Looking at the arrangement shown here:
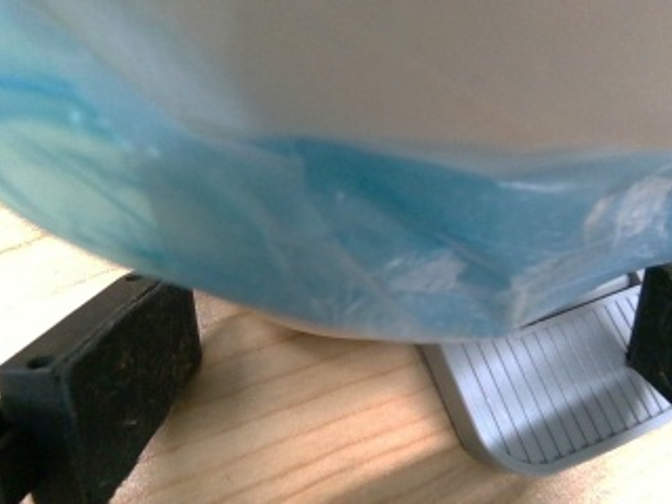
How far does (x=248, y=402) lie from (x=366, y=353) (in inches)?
1.05

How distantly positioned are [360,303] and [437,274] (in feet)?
0.052

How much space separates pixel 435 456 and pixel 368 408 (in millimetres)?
17

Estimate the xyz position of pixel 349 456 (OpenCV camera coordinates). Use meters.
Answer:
(0.003, 0.042, 0.092)

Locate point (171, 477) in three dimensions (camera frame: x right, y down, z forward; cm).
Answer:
(-3.1, 4.3, 8.7)

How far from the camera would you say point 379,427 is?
0.095m

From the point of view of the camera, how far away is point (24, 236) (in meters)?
0.111

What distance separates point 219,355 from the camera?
9.6 cm

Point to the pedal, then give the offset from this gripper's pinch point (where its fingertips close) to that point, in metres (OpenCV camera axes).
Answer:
(551,393), offset (0.031, 0.024, -0.015)

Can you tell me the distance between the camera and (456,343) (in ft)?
0.284

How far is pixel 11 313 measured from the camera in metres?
0.103

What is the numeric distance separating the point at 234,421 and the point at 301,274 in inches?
1.40

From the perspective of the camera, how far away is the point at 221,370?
3.81 inches

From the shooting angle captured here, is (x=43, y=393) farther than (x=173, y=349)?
No

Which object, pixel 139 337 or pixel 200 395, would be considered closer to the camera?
pixel 139 337

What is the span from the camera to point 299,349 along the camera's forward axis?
0.102 metres

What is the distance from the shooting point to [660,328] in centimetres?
7.9

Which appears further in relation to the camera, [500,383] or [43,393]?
[500,383]
